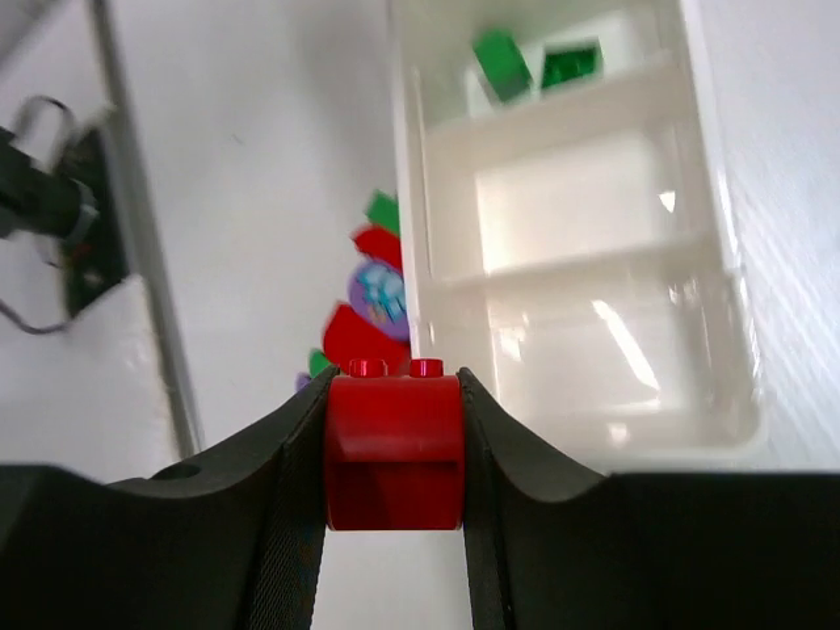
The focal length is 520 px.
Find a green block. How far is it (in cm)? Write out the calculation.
Position in the image: (500, 58)
Endpoints: (487, 33), (517, 94)
Apparent size = sqrt((517 - 487)^2 + (94 - 33)^2) = 68 px
Physical size: about 4.0 cm
Depth = focal length * physical size / apparent size = 520 * 4.0 / 68 = 30.6 cm
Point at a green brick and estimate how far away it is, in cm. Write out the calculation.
Position in the image: (567, 64)
Endpoints: (544, 71), (600, 52)
Apparent size = sqrt((600 - 544)^2 + (71 - 52)^2) = 59 px
Physical size: about 3.3 cm
Depth = focal length * physical size / apparent size = 520 * 3.3 / 59 = 29.1 cm
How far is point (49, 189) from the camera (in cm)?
48.9
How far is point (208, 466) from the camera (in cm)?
7.9
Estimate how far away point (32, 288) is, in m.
0.585
